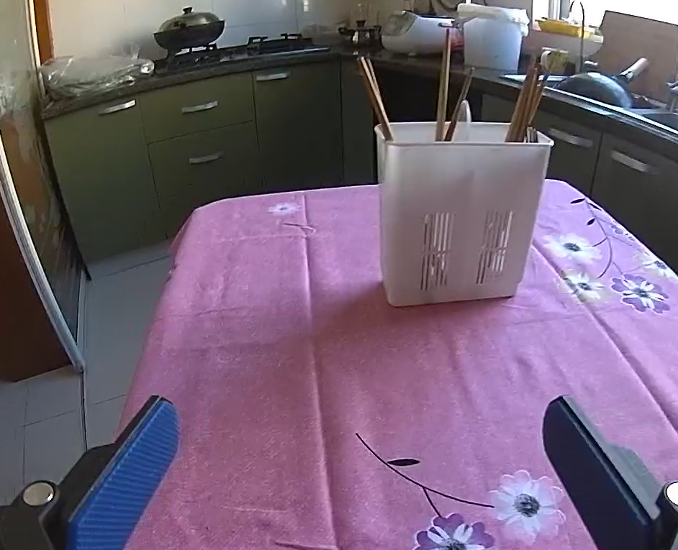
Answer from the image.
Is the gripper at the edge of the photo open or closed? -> The gripper is open.
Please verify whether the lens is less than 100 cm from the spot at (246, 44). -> no
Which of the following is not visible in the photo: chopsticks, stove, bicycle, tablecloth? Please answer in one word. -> Bicycle
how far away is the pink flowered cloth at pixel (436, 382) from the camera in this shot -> approximately 32.8 cm
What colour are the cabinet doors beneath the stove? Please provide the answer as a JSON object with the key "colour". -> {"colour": "green"}
